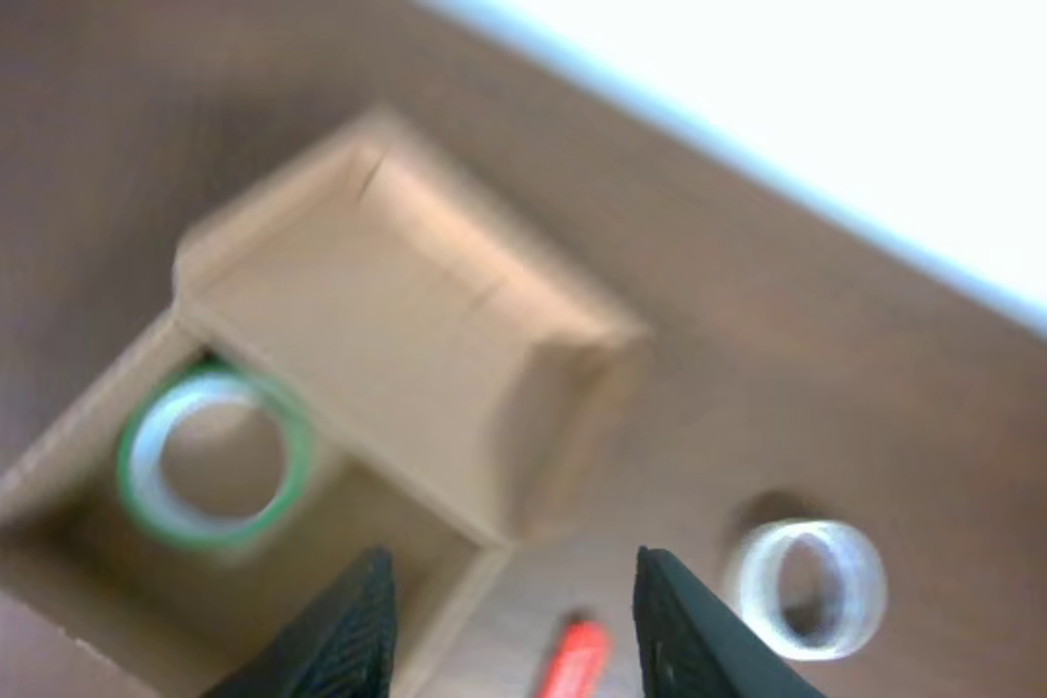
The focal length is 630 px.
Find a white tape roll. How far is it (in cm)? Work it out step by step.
Position in the image: (854, 611)
Opposite edges: (804, 520), (804, 660)
Size in pixels = 660 - 520 = 140 px
Actual size ≈ 9.7 cm
Depth = focal length * actual size / size in pixels = 630 * 9.7 / 140 = 43.6 cm
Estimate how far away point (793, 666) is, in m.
0.448
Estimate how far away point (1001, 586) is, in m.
0.508
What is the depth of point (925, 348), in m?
0.537
